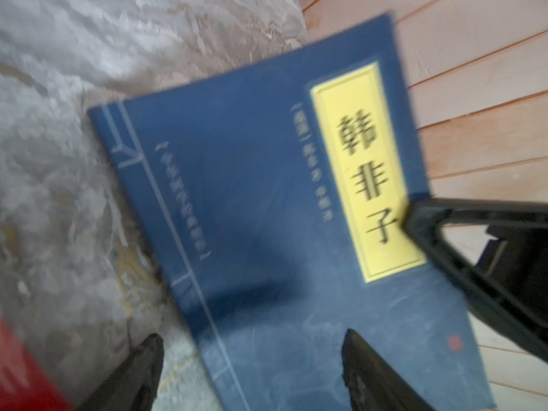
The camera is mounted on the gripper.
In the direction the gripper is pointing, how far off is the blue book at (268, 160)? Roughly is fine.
Approximately 4 cm.
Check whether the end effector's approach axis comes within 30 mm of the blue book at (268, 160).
no
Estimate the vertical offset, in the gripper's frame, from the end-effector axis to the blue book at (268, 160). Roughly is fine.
6 cm up.
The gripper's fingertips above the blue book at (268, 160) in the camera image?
No.
